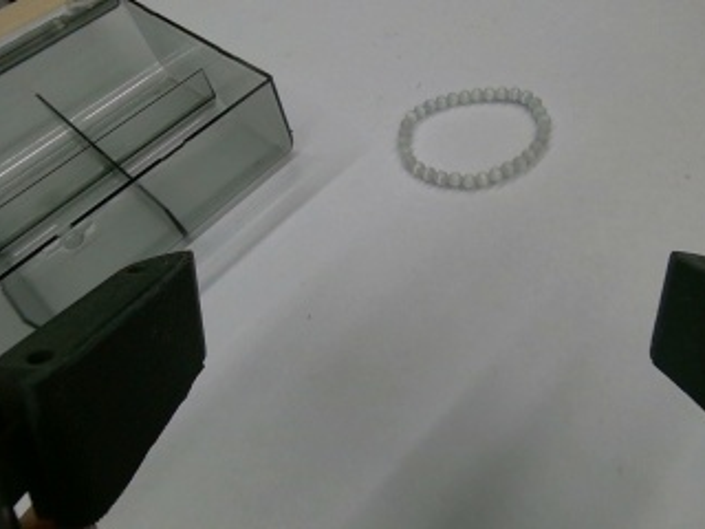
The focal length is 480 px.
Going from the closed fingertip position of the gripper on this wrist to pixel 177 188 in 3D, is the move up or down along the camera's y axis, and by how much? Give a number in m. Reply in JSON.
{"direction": "up", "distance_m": 0.030}

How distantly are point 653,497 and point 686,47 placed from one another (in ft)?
0.674

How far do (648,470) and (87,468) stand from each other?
139mm

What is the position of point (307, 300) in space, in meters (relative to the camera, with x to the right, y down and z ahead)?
(-0.016, 0.014, 0.181)

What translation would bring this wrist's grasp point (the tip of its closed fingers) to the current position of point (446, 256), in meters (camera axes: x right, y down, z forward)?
(0.017, -0.005, 0.069)

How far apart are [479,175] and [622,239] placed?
0.198 feet

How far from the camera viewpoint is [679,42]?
217 mm

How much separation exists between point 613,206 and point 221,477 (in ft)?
0.557

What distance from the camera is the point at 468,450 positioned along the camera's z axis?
142mm

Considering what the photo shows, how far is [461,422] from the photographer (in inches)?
5.80

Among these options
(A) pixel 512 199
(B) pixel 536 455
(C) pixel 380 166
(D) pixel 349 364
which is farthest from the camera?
(C) pixel 380 166

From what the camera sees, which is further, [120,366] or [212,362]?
[212,362]

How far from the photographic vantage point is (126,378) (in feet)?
0.244

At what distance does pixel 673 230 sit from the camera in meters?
0.167

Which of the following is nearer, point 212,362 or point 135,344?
point 135,344

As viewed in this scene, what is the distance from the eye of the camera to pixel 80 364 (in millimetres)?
65

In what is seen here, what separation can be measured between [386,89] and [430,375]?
14.8 cm

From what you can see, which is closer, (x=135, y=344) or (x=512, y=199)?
(x=135, y=344)

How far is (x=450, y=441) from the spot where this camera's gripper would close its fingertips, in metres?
0.064

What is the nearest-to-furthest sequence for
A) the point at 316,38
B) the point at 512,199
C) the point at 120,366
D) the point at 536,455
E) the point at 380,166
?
the point at 120,366, the point at 536,455, the point at 512,199, the point at 380,166, the point at 316,38

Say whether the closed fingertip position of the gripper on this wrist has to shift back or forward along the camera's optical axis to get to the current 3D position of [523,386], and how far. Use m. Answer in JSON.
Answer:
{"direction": "forward", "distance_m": 0.039}

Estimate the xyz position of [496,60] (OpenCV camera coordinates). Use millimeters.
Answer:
(73, -102, 234)

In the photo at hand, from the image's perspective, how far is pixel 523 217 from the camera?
183 mm

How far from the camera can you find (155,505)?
15.3 centimetres

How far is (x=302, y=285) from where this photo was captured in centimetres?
18.5

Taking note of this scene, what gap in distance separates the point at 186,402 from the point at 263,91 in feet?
0.381

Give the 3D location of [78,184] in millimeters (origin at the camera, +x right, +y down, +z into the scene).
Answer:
(-124, -37, 228)
